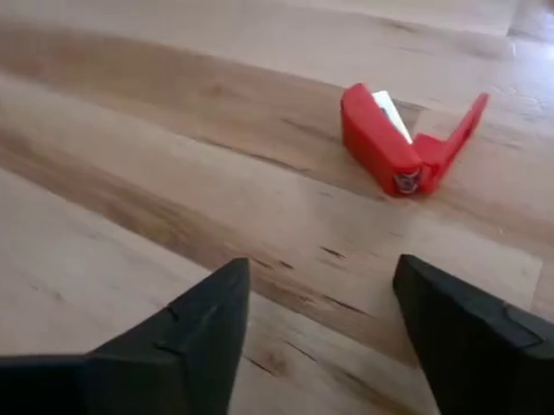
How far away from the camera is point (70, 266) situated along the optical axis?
118 mm

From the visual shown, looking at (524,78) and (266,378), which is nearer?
(266,378)

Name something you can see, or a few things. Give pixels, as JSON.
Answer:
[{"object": "small red stapler", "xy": [403, 143]}]

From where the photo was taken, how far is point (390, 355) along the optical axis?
9.5 centimetres

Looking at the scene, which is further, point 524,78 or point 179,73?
point 179,73

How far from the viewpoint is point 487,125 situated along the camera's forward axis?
0.12 meters

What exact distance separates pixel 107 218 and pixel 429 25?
5.33 inches

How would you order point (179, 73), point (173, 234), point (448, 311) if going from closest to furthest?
1. point (448, 311)
2. point (173, 234)
3. point (179, 73)

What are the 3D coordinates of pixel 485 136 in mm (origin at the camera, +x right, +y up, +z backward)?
(66, 23, -115)

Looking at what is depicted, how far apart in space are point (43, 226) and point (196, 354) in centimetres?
9.2

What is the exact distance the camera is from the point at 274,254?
11.1 centimetres

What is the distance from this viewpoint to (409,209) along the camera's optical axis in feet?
0.36

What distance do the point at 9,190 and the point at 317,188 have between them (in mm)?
111

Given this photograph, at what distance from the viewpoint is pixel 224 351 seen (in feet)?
0.26

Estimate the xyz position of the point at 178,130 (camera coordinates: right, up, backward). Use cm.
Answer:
(-3.6, 2.8, -13.8)

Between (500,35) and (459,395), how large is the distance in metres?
0.12

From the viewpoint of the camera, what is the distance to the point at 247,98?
0.14 m

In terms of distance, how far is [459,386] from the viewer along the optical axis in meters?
0.07
